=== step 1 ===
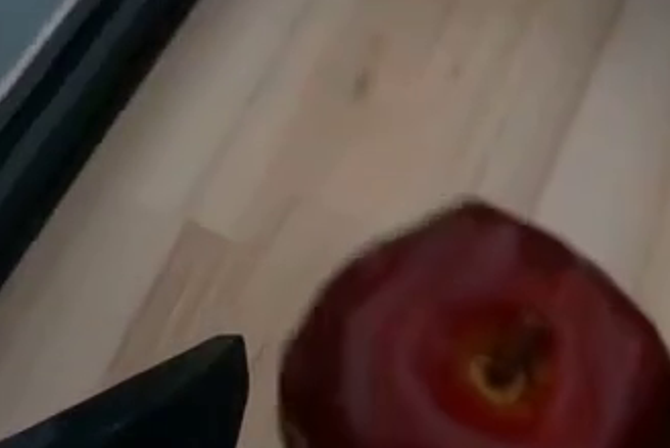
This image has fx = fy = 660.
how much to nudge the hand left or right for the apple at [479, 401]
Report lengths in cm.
0.4 cm to the left.
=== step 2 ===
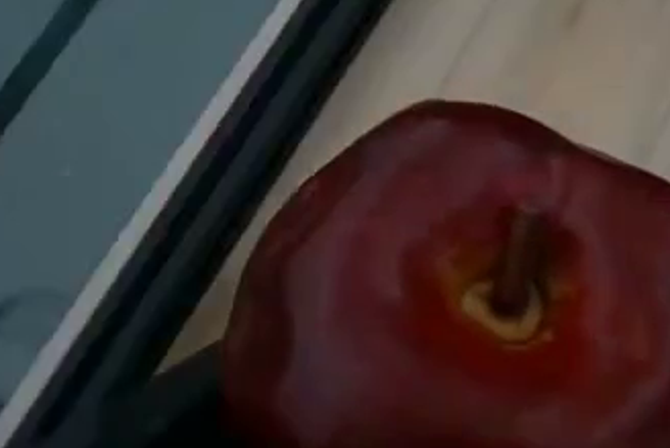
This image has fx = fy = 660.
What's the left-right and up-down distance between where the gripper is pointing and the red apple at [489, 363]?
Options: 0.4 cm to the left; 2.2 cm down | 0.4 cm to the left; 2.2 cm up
0.4 cm to the left; 2.2 cm up
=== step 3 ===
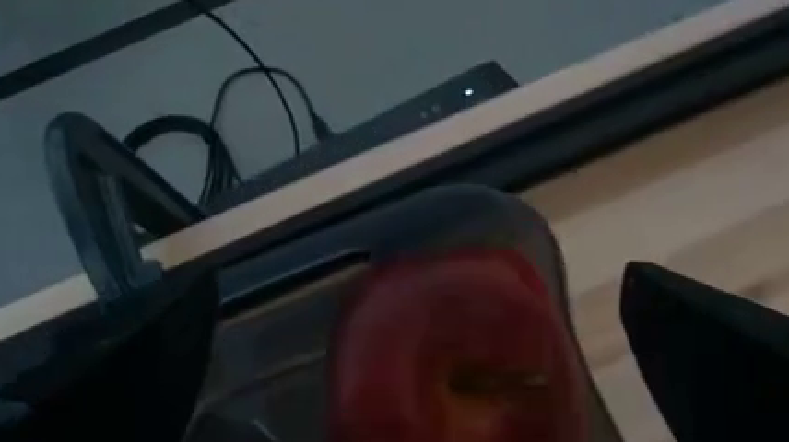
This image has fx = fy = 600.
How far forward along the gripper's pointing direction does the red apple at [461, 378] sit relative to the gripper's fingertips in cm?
0.5 cm.
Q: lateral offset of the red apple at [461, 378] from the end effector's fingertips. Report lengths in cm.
0.8 cm to the right.
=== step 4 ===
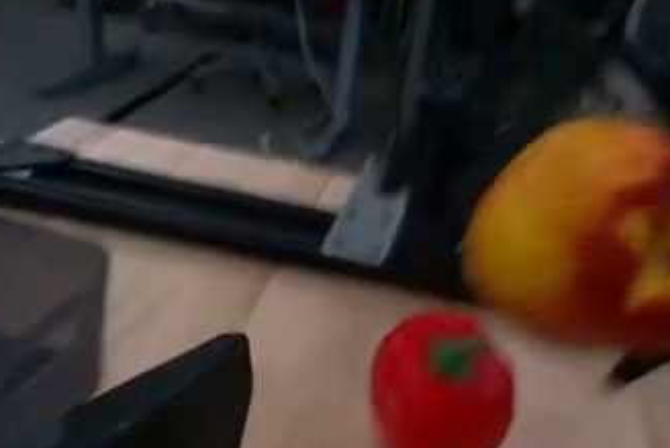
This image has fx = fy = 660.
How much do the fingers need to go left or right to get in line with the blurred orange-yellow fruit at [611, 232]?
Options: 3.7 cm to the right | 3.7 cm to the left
3.7 cm to the right
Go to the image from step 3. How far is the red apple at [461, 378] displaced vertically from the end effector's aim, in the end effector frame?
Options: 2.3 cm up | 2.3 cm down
2.3 cm down
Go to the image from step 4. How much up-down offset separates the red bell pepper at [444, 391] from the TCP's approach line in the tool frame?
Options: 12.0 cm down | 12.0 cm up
12.0 cm down
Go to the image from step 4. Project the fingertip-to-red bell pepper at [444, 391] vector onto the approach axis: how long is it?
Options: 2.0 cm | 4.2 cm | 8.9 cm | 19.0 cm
19.0 cm
